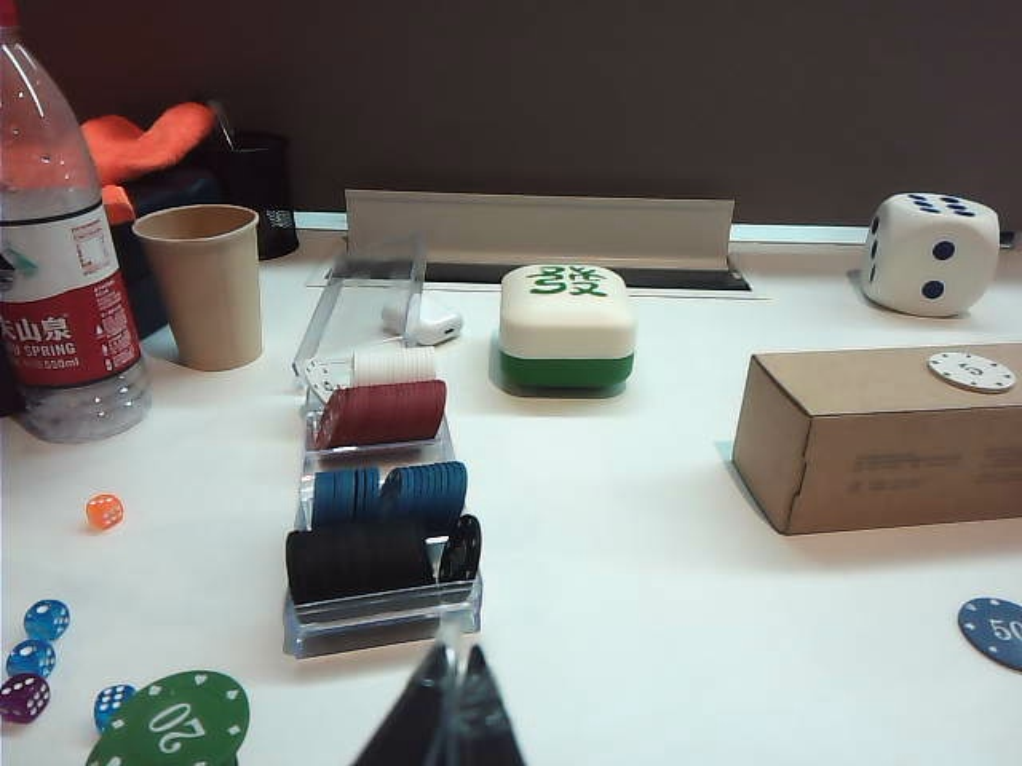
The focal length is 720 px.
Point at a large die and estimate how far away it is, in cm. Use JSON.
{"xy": [931, 243], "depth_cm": 56.6}
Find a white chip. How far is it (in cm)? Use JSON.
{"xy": [966, 371], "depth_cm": 35.8}
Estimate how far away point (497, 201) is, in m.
0.69
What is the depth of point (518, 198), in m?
0.69
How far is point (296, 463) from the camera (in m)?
0.40
